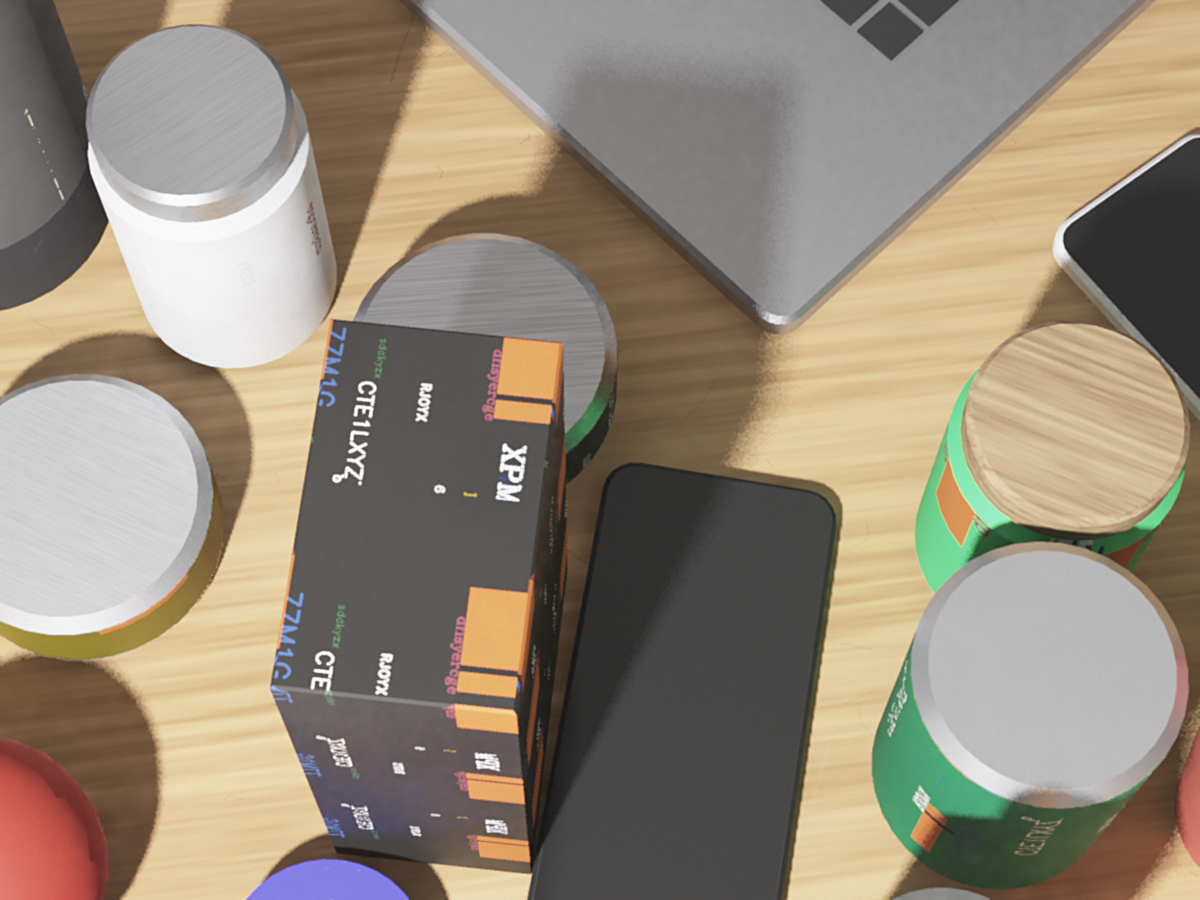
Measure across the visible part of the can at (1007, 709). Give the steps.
Actual size ≈ 7.1 cm
Edges: (901, 667), (1154, 769)
Apparent size = √((1154 − 901)² + (769 − 667)²) = 273 px
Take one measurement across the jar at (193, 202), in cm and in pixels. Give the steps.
Actual size ≈ 6.3 cm
Edges: (115, 232), (313, 158)
Apparent size = √((313 − 115)² + (232 − 158)²) = 211 px
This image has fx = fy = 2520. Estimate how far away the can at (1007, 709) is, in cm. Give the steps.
Depth = focal length × actual size ÷ apparent size = 2520 × 7.1 ÷ 273 = 65.5 cm
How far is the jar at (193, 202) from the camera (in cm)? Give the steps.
Depth = focal length × actual size ÷ apparent size = 2520 × 6.3 ÷ 211 = 75.2 cm
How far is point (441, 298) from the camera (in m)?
0.791
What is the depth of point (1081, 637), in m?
0.672
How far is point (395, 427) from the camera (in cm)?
62.2
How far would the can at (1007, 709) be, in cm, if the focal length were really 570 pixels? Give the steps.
Depth = focal length × actual size ÷ apparent size = 570 × 7.1 ÷ 273 = 14.8 cm
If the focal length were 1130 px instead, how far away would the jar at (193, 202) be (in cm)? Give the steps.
Depth = focal length × actual size ÷ apparent size = 1130 × 6.3 ÷ 211 = 33.7 cm
